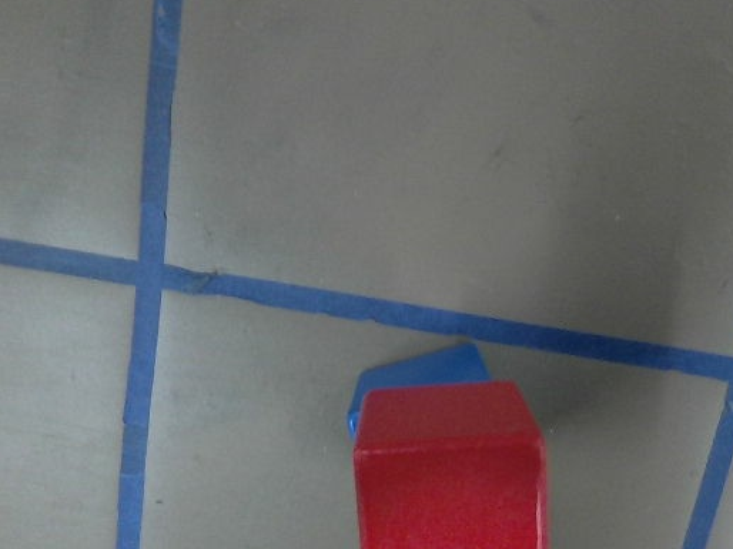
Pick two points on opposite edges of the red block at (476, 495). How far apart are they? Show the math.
Physical span ≈ 4.6 cm
Opposite edges: (359, 502), (545, 492)
Span in the image = √((545 - 359)² + (502 - 492)²) = 186 px
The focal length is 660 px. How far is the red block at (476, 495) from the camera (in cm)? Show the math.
Depth = focal length × physical span / span in the image = 660 × 4.6 / 186 = 16.3 cm
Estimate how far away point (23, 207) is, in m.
0.25
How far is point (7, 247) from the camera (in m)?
0.25
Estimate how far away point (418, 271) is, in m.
0.25
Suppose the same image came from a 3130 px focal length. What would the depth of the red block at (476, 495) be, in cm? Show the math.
Depth = focal length × physical span / span in the image = 3130 × 4.6 / 186 = 77.4 cm
